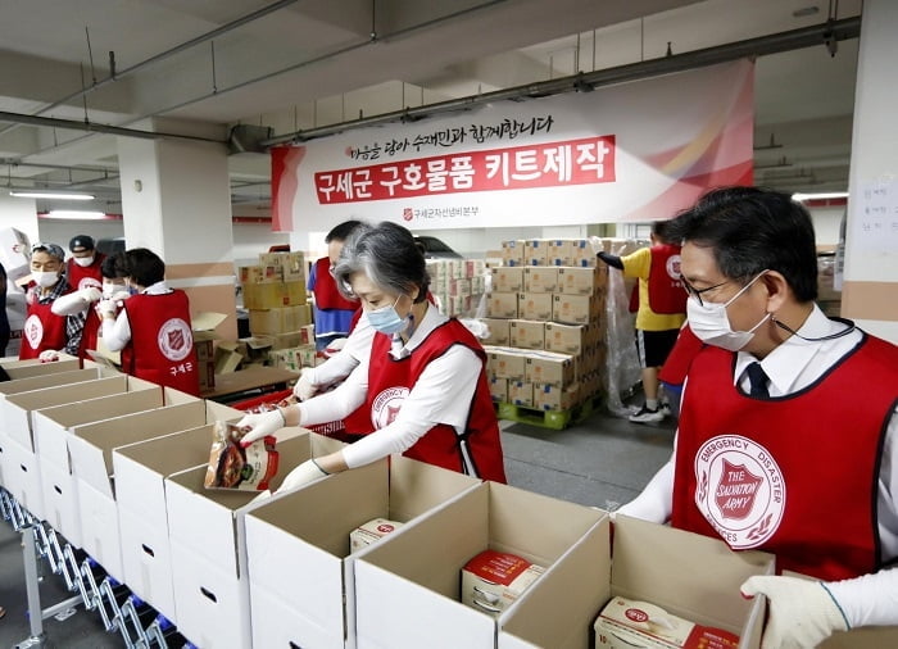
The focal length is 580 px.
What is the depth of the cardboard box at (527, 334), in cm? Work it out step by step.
Opposite edges: (509, 334), (544, 334)
True span ≈ 30.7 cm
Span in pixels = 544 - 509 = 35 px
Distance from the camera = focal length · true span / span in pixels = 580 · 30.7 / 35 = 508.7 cm
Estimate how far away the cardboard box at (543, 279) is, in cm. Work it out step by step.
Opposite edges: (523, 279), (557, 279)
True span ≈ 30.0 cm
Span in pixels = 557 - 523 = 34 px
Distance from the camera = focal length · true span / span in pixels = 580 · 30.0 / 34 = 511.8 cm
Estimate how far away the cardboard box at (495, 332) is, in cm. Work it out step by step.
Opposite edges: (496, 318), (496, 345)
True span ≈ 24.5 cm
Span in pixels = 345 - 318 = 27 px
Distance from the camera = focal length · true span / span in pixels = 580 · 24.5 / 27 = 526.3 cm
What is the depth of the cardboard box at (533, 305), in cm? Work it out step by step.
Opposite edges: (518, 306), (552, 306)
True span ≈ 30.0 cm
Span in pixels = 552 - 518 = 34 px
Distance from the camera = focal length · true span / span in pixels = 580 · 30.0 / 34 = 511.8 cm
